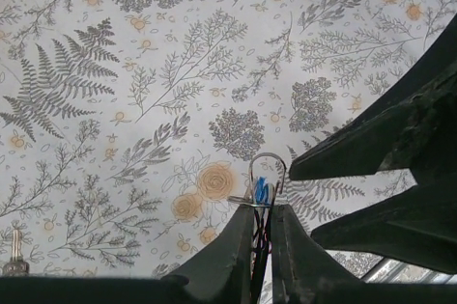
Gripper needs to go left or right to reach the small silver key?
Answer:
Left
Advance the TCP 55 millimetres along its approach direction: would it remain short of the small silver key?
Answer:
Yes
